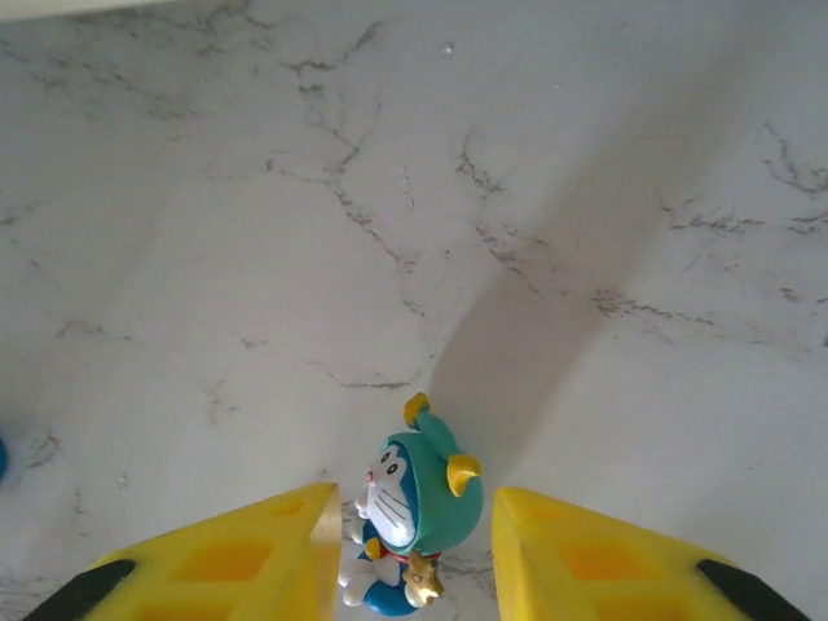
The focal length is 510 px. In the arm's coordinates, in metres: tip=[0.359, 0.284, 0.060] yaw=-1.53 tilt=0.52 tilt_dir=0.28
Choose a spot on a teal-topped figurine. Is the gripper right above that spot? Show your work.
Teal-topped figurine: pixel (421, 503)
Going straight down, the gripper lands at: (428, 486)
Gap right in the image ≈ -0.001 m
Gap up in the image ≈ -0.003 m
Image right, in the arm's axes = (cos(yaw), sin(yaw)) = (cos(-1.53), sin(-1.53)) = (0.041, -0.999)
Image up, in the arm's axes = (-sin(yaw), cos(yaw)) = (0.999, 0.041)
Move = gap right · image right + gap up · image up = -0.001 · (0.041, -0.999) + (-0.003) · (0.999, 0.041) = (-0.003, 0.001) m
Goal = tip + move = (0.359, 0.284) + (-0.003, 0.001) = (0.356, 0.285) m
Distance to move = √((-0.003)² + 0.001²) = 0.003 m
Lined up (within 0.02 m)? 0.003 < 0.02, so yes
